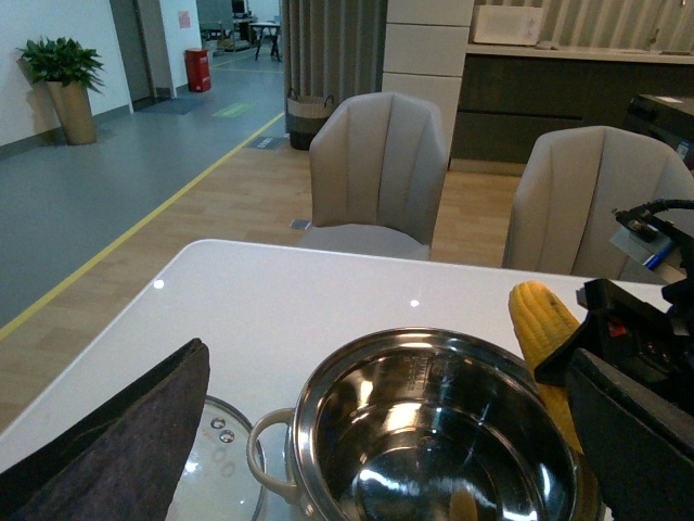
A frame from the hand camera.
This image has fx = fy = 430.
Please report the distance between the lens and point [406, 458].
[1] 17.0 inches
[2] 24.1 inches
[1]
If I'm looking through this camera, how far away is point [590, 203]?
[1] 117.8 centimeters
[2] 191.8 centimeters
[1]
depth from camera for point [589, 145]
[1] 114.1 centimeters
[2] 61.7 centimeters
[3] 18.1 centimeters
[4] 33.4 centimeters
[1]
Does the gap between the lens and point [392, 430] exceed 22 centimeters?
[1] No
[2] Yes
[2]
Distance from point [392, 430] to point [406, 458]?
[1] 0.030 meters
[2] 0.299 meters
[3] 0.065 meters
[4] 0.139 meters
[1]
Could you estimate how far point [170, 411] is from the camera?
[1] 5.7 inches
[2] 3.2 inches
[2]
